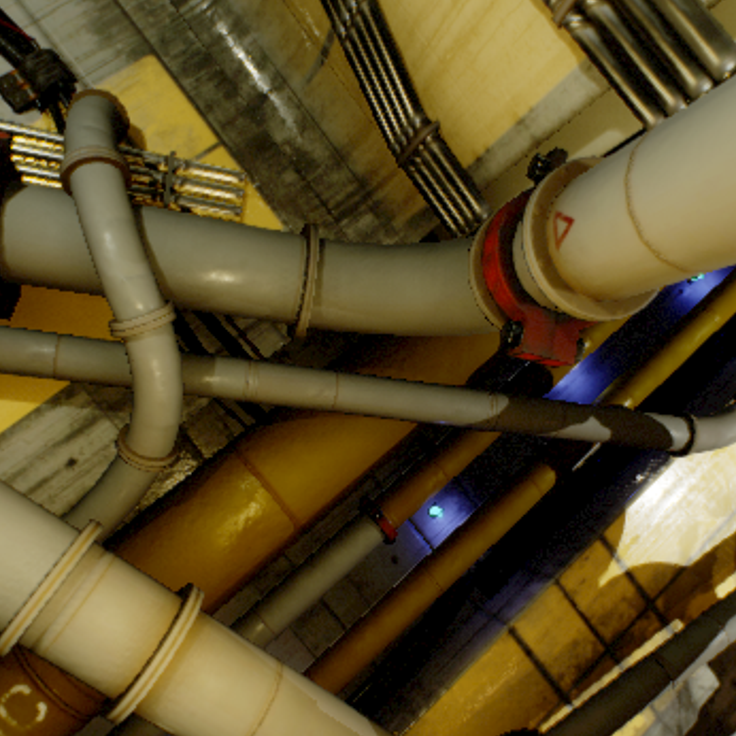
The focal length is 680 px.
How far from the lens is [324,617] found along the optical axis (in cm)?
464

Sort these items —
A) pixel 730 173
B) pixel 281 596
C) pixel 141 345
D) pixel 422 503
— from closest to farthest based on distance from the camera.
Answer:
pixel 730 173
pixel 141 345
pixel 281 596
pixel 422 503

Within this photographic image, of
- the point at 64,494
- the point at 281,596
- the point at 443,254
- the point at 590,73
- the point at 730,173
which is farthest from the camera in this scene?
the point at 281,596

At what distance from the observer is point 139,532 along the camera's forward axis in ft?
12.6

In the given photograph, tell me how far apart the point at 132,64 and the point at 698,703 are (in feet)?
19.1

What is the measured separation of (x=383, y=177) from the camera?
4356mm

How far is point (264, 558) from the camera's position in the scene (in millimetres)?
3979

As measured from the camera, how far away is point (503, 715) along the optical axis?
14.6ft

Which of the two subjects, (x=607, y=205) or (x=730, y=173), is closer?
(x=730, y=173)

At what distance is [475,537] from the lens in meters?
4.57

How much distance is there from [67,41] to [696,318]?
4729 mm

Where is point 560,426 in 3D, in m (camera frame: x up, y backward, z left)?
(-0.38, -4.34, -1.24)

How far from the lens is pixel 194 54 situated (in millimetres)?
4338

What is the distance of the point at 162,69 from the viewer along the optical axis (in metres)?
4.27

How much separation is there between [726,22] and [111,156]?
8.50 ft

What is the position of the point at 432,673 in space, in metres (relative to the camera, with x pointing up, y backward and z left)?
(-2.12, -4.60, -0.45)

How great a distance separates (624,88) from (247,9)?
2.77m

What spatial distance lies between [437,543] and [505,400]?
1314 millimetres

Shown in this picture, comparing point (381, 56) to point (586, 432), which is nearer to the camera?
point (381, 56)

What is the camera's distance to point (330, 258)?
12.1 feet

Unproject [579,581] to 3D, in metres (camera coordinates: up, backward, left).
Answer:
(-1.52, -4.71, -1.50)

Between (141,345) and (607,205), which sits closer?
(607,205)

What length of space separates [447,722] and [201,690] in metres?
2.19
